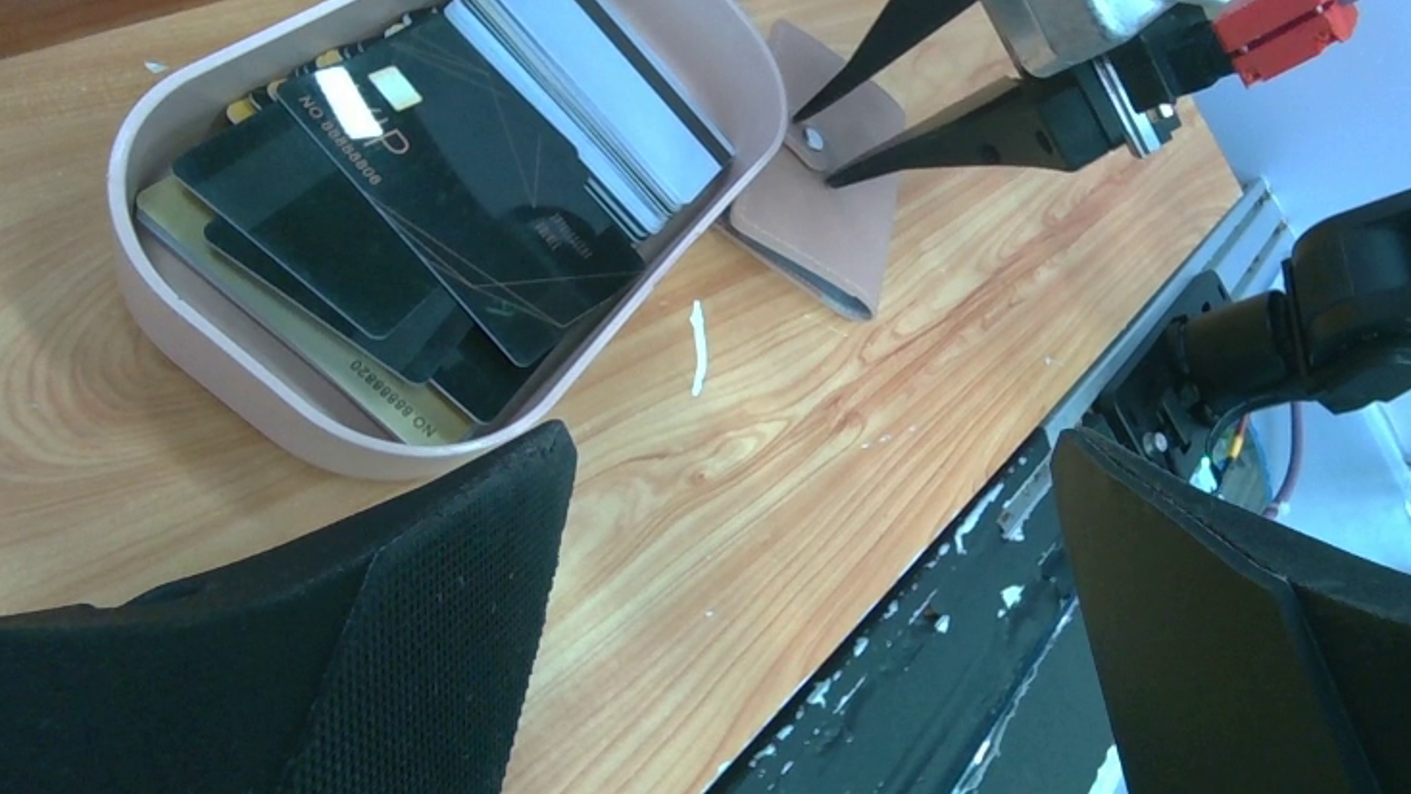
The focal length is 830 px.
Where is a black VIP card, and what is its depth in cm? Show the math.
Location: (445, 148)
Edges: (359, 56), (593, 308)
Apparent size = √((593 − 359)² + (308 − 56)²) = 344 px
Physical size ≈ 8.5 cm
Distance = focal length × physical size / apparent size = 830 × 8.5 / 344 = 20.5 cm
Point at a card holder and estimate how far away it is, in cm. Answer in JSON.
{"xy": [812, 227], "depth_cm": 31.1}
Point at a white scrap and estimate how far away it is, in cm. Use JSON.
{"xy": [698, 322], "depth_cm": 28.4}
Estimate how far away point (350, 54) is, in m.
0.205
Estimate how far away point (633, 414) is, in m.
0.257
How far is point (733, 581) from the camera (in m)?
0.260
